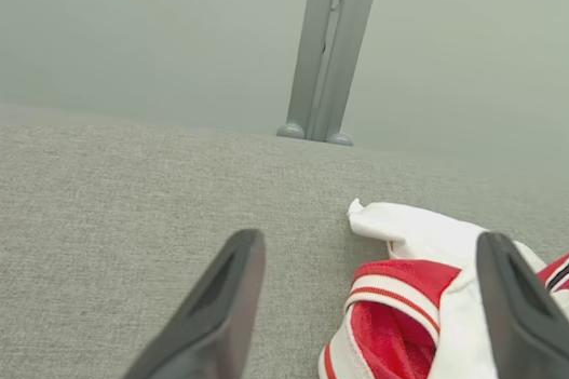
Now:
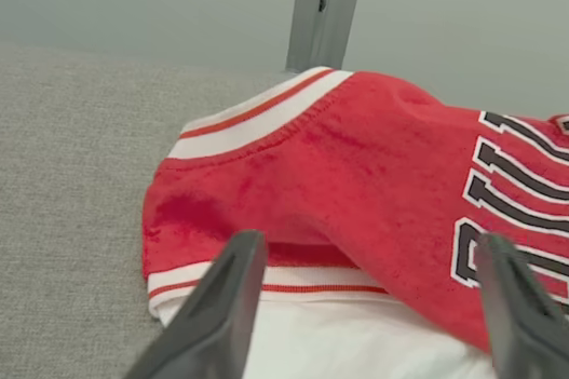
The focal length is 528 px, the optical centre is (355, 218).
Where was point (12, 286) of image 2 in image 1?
out of view
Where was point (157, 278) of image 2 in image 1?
hidden
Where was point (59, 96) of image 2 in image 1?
[65, 166]
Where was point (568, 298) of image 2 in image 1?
out of view
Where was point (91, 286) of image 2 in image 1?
out of view
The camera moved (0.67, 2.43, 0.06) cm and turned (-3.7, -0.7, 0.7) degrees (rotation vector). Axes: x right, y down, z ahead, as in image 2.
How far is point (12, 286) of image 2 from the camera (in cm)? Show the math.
In image 1: out of view, so can't triangulate
Estimated depth ≈ 20.2 cm
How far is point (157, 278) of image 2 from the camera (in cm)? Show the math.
In image 1: hidden, so can't triangulate
Estimated depth ≈ 20.9 cm
